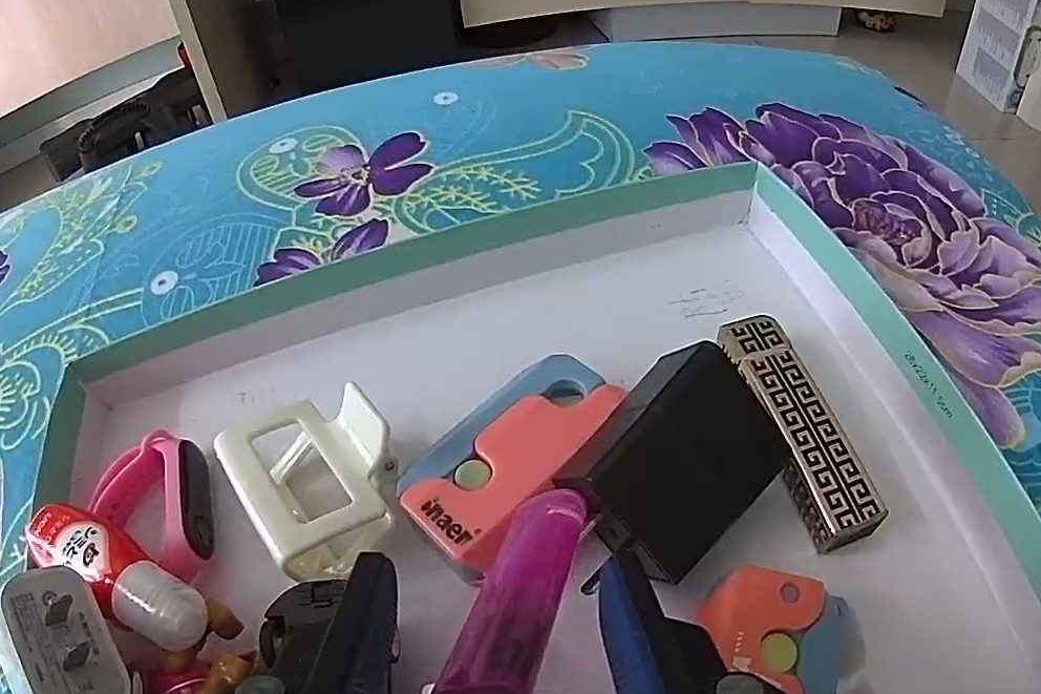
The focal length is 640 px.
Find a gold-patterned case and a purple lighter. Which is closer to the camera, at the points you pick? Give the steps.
Gold-patterned case: at (805, 449), depth ~ 17.2 cm
Purple lighter: at (507, 629), depth ~ 11.5 cm
Depths: 11.5 < 17.2
Closer to the camera: purple lighter
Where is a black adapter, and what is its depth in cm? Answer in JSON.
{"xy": [679, 460], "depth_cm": 15.3}
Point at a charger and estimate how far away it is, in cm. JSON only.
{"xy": [60, 656], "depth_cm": 12.4}
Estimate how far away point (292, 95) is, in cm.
122.3
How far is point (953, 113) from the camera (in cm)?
108.7
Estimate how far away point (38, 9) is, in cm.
92.1
